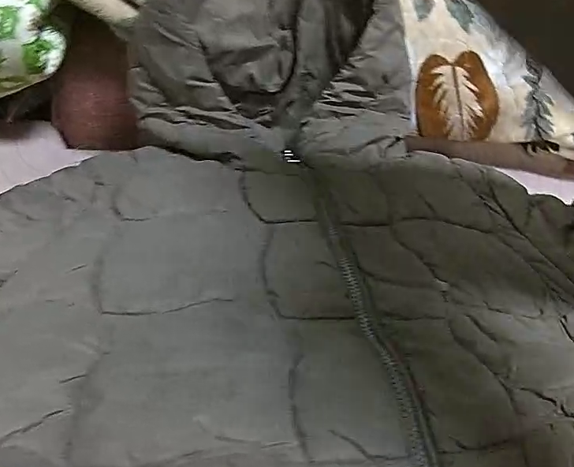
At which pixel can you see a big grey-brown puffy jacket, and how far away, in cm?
(173, 323), 23.7 cm

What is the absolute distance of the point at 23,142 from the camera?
0.493 meters

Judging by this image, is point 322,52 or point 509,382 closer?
point 509,382

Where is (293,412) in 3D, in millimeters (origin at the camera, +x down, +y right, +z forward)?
(78, 5, 203)

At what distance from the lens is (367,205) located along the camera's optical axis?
0.385 meters

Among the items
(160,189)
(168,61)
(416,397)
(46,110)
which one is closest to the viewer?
(416,397)

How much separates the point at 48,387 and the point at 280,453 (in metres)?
0.107

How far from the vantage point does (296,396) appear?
0.693ft

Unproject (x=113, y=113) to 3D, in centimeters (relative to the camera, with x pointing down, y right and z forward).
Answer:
(-14.2, -18.8, 51.7)

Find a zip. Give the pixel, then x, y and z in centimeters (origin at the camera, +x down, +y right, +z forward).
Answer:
[370,315], at (4.5, 4.8, 27.2)

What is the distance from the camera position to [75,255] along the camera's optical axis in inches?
10.87

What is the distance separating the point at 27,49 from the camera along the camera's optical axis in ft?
1.281

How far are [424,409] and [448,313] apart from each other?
77mm

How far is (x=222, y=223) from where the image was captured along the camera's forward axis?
1.087ft

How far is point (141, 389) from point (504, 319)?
0.716 ft

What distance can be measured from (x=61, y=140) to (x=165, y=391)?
432 mm

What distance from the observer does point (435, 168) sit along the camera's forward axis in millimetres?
457

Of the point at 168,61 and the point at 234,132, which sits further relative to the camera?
the point at 234,132

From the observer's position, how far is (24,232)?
0.283 m
